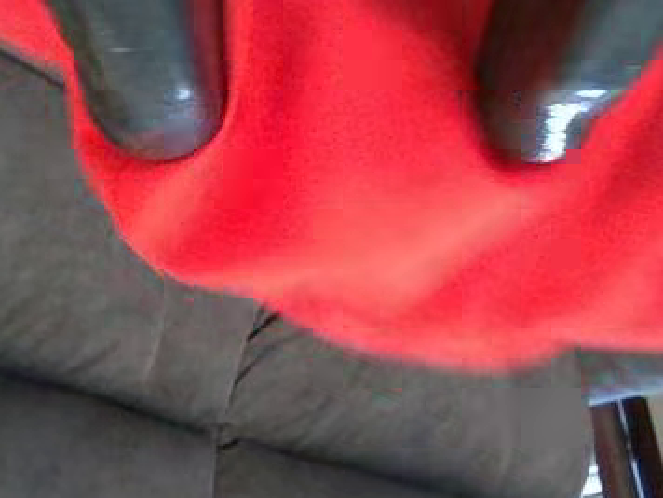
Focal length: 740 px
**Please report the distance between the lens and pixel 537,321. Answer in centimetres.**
12.0

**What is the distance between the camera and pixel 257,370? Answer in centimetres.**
70.9

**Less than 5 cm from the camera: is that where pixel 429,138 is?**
no

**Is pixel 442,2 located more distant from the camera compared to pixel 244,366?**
no

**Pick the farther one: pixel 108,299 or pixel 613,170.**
pixel 108,299

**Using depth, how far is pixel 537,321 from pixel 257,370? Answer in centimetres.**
60.6

